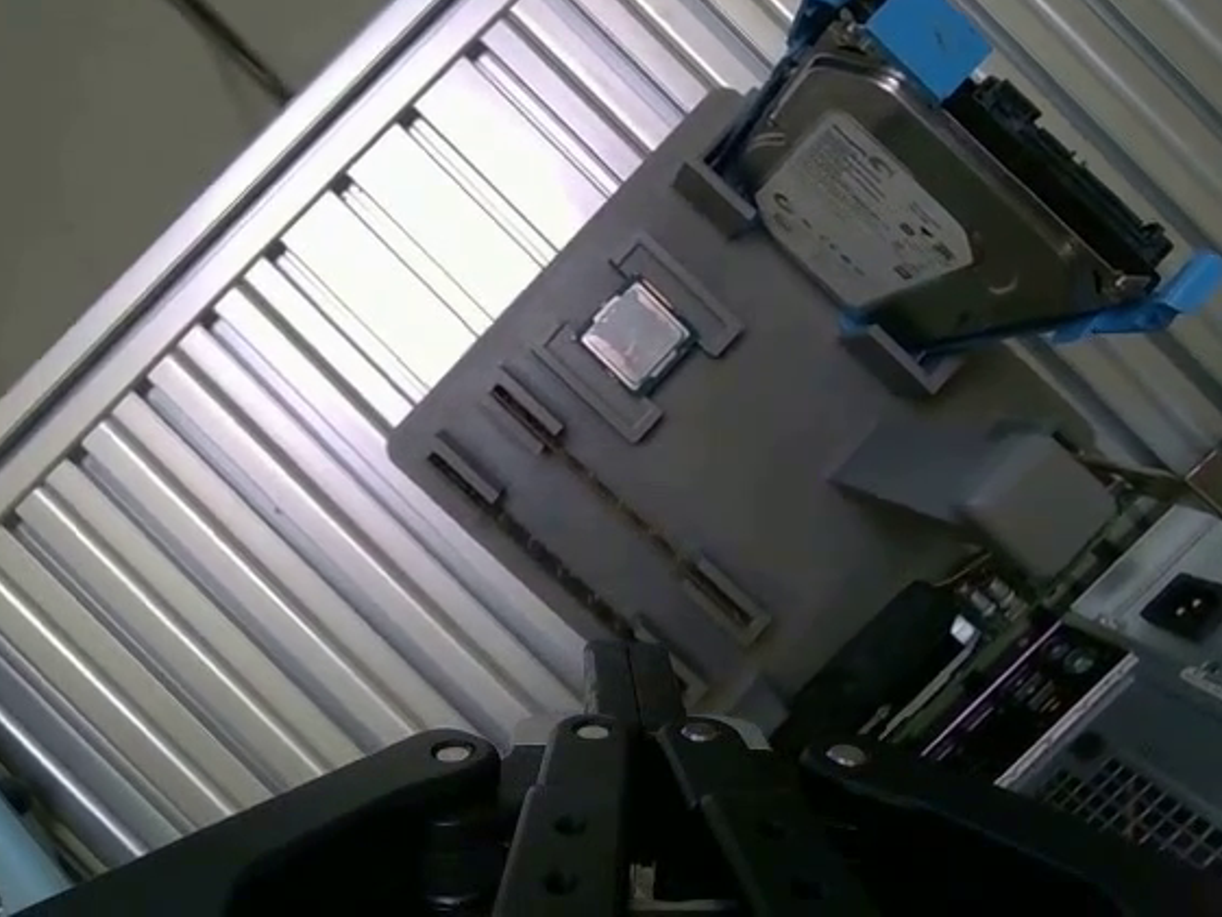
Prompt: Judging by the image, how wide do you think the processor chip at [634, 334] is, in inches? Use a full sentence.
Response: Edge to edge, the processor chip at [634, 334] spans 1.4 inches.

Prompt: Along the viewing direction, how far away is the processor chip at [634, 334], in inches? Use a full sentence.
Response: The photo places the processor chip at [634, 334] at a depth of 13.3 inches.

